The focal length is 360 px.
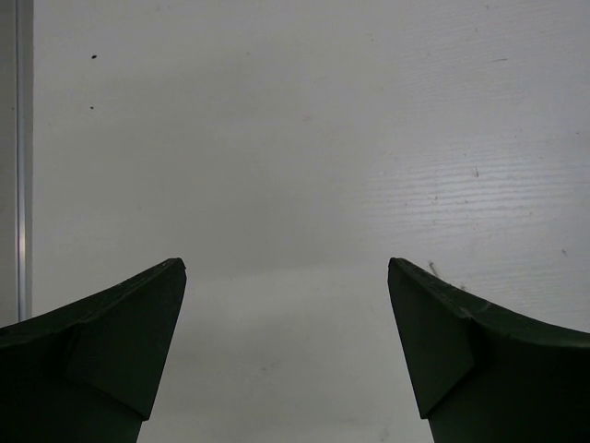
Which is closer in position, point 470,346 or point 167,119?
point 470,346

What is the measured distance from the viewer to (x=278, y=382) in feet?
0.873

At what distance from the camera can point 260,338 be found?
0.272m

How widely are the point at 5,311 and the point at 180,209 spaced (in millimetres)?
191

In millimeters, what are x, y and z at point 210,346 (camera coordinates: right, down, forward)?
(-67, 92, 277)

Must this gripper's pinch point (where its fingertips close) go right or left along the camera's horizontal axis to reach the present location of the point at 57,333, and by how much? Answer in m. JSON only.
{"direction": "left", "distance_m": 0.044}

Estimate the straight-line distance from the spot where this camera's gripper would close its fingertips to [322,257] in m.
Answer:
0.125

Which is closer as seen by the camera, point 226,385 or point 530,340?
point 530,340

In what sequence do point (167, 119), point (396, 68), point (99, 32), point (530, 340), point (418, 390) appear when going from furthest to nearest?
point (99, 32) > point (167, 119) > point (396, 68) > point (418, 390) > point (530, 340)

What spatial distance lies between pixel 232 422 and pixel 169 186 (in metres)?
0.190

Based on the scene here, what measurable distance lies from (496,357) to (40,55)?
1.391 ft

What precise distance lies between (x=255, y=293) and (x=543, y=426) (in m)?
0.230

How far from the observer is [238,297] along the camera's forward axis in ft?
0.912

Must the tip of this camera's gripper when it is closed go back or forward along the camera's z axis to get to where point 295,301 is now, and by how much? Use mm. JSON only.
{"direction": "forward", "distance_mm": 122}

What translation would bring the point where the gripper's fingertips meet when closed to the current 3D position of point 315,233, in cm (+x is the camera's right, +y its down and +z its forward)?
(2.0, -1.1, 12.5)

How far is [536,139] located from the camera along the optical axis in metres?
0.259

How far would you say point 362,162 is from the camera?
276 mm

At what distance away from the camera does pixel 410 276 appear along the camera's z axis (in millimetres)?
118

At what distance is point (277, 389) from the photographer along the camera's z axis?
0.872 feet

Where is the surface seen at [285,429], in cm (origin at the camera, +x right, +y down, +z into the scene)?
(-0.9, 14.8, 26.1)

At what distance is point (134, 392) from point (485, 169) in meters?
0.259

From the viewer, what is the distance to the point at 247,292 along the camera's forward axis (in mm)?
277

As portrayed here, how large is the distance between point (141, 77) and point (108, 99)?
0.036 meters

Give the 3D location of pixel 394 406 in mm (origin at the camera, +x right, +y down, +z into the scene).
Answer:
(68, 127, 252)

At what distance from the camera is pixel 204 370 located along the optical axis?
0.275 meters

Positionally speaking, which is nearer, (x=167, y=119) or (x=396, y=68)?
(x=396, y=68)

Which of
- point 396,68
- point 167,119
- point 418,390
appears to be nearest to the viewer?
point 418,390
